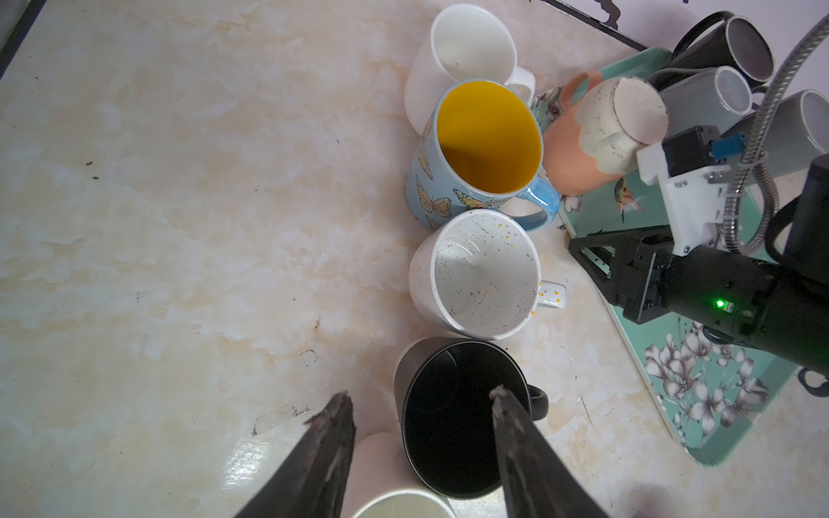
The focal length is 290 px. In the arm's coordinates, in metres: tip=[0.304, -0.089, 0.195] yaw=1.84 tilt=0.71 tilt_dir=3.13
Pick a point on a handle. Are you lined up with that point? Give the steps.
Handle: at (539, 193)
Where the gripper would land if lowered straight down: (370, 348)
Offset right in the picture ≈ 0.116 m
Offset up in the picture ≈ 0.113 m
Picture right, in the arm's axes = (cos(yaw), sin(yaw)) = (cos(1.84), sin(1.84)) = (-0.266, 0.964)
Picture up, in the arm's axes = (-sin(yaw), cos(yaw)) = (-0.964, -0.266)
Move = offset right × picture right + offset up × picture up = 0.116 × (-0.266, 0.964) + 0.113 × (-0.964, -0.266) = (-0.140, 0.082) m
Target = tip + move = (0.304, -0.089) + (-0.140, 0.082) = (0.164, -0.007) m
Length of the move = √((-0.140)² + 0.082²) = 0.162 m
Lined up (within 0.02 m)? 0.162 ≥ 0.02, so no
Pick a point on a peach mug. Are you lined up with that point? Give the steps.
Peach mug: at (602, 128)
Where the gripper would land if lowered straight down: (370, 348)
Offset right in the picture ≈ 0.203 m
Offset up in the picture ≈ 0.187 m
Picture right, in the arm's axes = (cos(yaw), sin(yaw)) = (cos(1.84), sin(1.84)) = (-0.266, 0.964)
Picture up, in the arm's axes = (-sin(yaw), cos(yaw)) = (-0.964, -0.266)
Move = offset right × picture right + offset up × picture up = 0.203 × (-0.266, 0.964) + 0.187 × (-0.964, -0.266) = (-0.234, 0.146) m
Target = tip + move = (0.304, -0.089) + (-0.234, 0.146) = (0.070, 0.057) m
Length of the move = √((-0.234)² + 0.146²) = 0.276 m
Lined up (within 0.02 m)? 0.276 ≥ 0.02, so no
